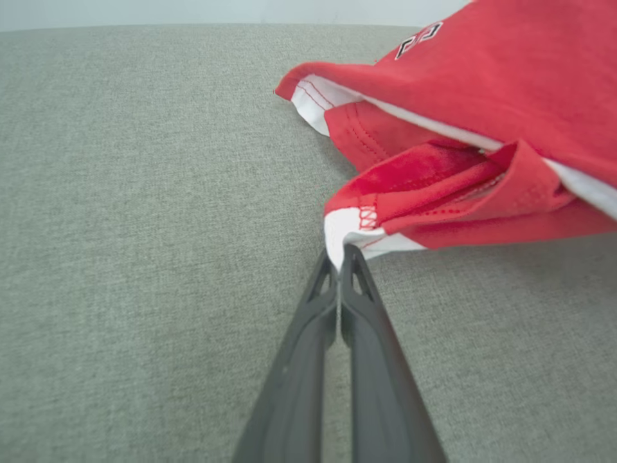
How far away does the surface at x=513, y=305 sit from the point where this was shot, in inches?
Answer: 5 in
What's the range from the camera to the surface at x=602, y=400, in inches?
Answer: 5 in
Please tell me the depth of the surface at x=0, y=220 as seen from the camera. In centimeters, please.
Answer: 14 cm
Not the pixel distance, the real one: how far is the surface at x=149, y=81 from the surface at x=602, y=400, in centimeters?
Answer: 29 cm
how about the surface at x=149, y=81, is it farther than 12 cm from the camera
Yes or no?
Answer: Yes
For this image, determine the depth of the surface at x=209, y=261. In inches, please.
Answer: 5 in
